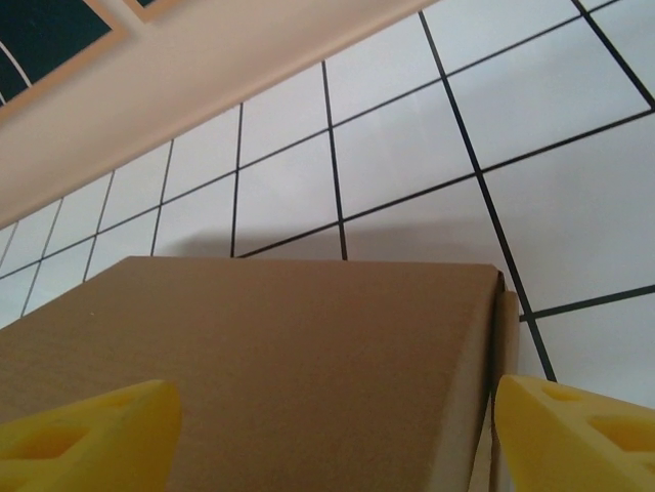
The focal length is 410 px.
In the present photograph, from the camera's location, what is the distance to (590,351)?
191 millimetres

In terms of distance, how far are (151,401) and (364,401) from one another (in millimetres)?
75

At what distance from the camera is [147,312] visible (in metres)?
0.22

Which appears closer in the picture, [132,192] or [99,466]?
[99,466]

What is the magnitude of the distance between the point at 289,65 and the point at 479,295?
35.4 cm

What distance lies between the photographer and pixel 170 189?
427 millimetres

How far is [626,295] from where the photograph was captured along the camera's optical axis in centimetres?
19.4

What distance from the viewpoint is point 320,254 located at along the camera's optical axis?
293 millimetres

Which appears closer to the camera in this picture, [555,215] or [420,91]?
[555,215]

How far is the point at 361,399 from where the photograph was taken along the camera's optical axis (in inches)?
5.35

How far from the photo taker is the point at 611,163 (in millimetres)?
226

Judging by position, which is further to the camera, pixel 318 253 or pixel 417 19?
pixel 417 19

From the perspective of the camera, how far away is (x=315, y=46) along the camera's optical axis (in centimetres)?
41.5

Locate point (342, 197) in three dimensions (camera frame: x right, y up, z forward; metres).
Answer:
(0.012, 0.040, 0.308)

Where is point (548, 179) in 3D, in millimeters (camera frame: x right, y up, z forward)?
(131, 42, 238)

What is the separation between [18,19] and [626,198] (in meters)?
0.53

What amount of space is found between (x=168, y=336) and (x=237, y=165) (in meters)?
0.23
